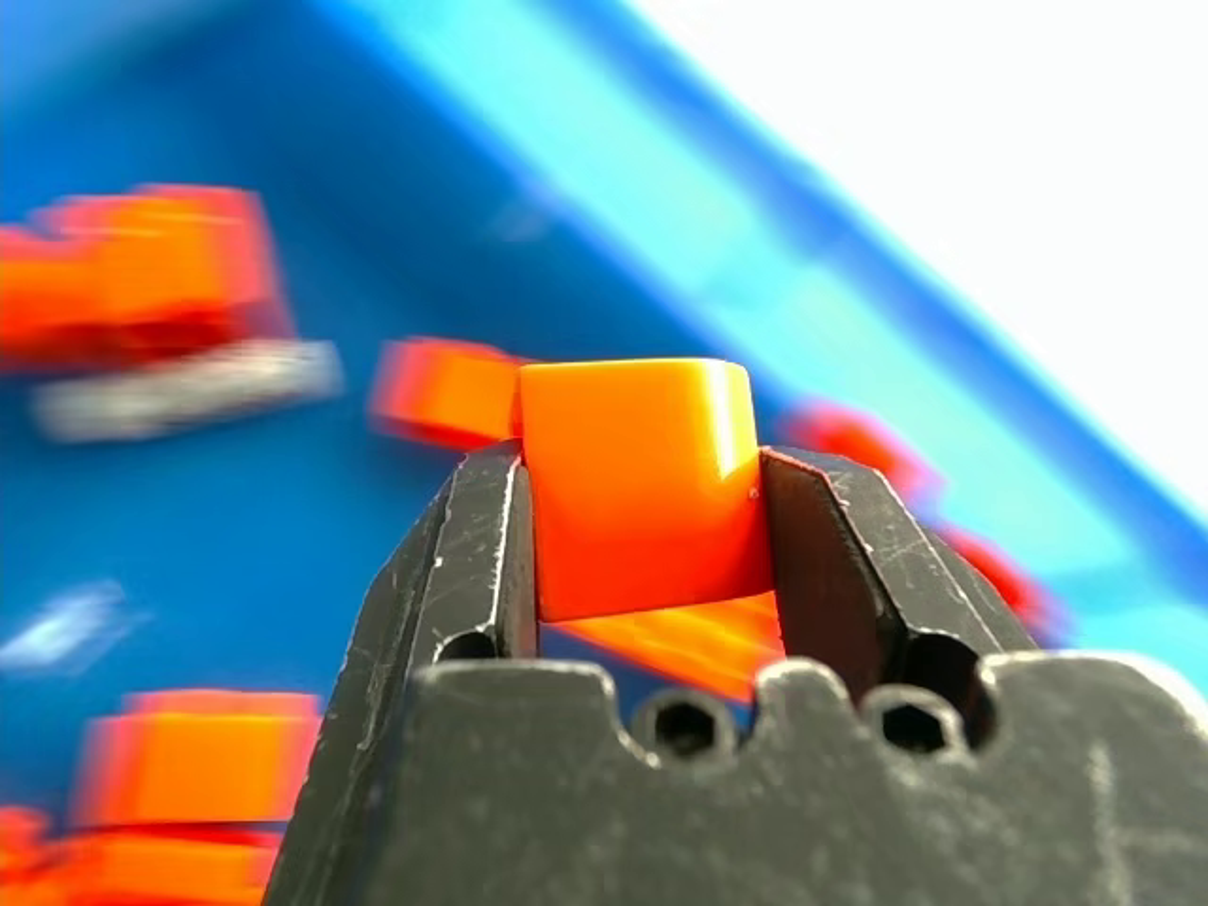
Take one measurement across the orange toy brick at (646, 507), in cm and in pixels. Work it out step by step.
Actual span ~ 3.2 cm
Edges: (633, 361), (656, 609)
Span in pixels = sqrt((656 - 633)**2 + (609 - 361)**2) = 249 px
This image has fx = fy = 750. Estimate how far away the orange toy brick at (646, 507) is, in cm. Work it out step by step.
Depth = focal length * actual span / span in pixels = 750 * 3.2 / 249 = 9.6 cm
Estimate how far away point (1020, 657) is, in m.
0.06
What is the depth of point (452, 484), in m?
0.09
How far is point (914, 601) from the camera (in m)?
0.06
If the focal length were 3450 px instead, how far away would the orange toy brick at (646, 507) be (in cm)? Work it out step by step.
Depth = focal length * actual span / span in pixels = 3450 * 3.2 / 249 = 44.3 cm
